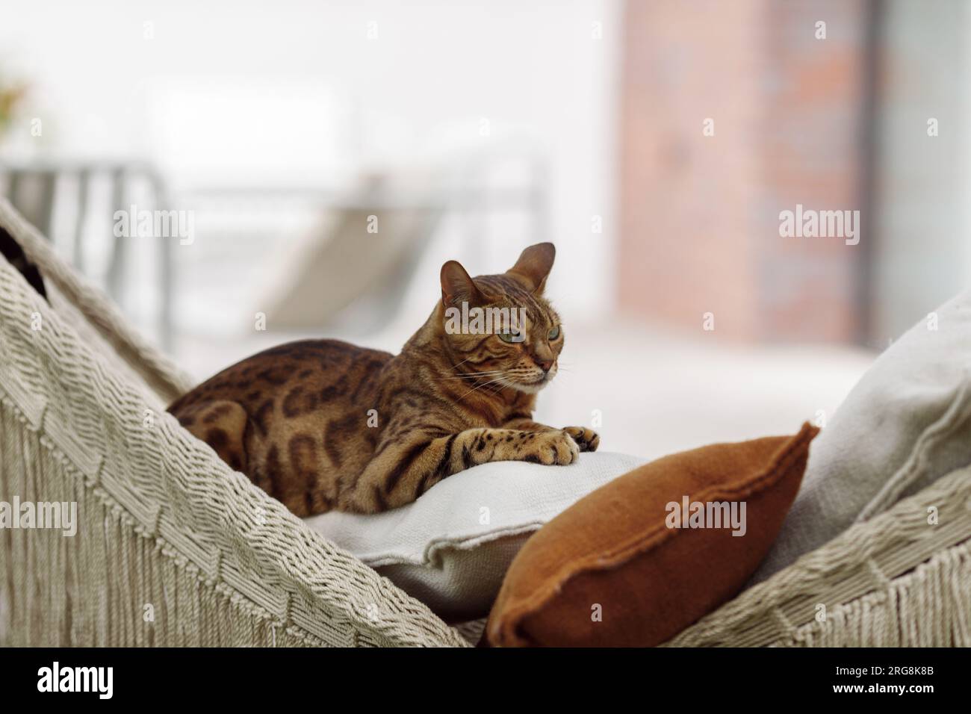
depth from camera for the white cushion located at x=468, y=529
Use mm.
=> 1513 mm
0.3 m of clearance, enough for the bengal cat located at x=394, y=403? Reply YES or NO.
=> YES
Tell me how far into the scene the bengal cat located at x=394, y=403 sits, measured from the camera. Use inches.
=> 66.0 in
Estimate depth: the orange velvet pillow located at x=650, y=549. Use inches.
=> 56.3 in
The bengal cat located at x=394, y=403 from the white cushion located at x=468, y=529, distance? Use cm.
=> 21.6 cm
